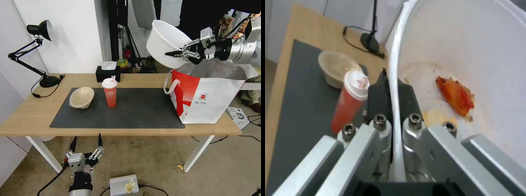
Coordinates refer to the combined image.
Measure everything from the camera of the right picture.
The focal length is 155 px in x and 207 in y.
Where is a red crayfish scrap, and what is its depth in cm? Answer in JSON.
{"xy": [456, 94], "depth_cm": 21.0}
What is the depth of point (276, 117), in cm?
49.4
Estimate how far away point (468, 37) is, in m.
0.202
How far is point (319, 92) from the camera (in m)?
0.635
